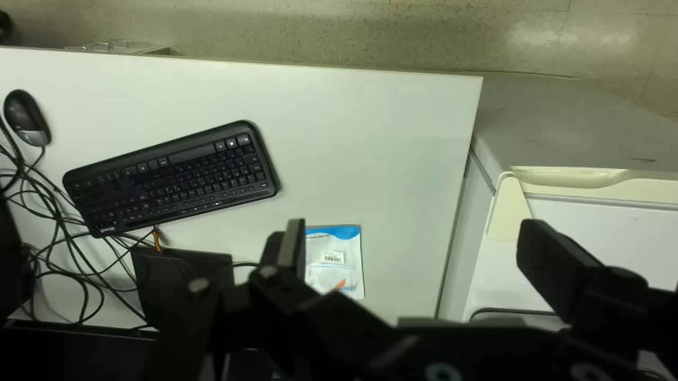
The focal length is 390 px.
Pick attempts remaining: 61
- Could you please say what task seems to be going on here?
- The gripper may be about to handle something on the desk, but the exact task isn't clear.
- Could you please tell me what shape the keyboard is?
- The keyboard is a long rectangle with rounded corners.
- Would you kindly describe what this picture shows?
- A white desk seen from above holds a black keyboard, a mouse, tangled black cables and a small blue and white packet, with dark gripper parts in the foreground and a white unit to the right.
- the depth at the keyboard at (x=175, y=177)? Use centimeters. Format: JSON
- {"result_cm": 80.2}
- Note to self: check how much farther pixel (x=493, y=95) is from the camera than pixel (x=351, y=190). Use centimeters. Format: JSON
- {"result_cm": 26.4}
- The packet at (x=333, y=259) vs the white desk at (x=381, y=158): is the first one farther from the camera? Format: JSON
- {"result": true}
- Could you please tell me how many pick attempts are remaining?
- 61 pick attempts
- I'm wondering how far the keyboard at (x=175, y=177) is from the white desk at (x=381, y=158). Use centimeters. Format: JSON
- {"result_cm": 42.4}
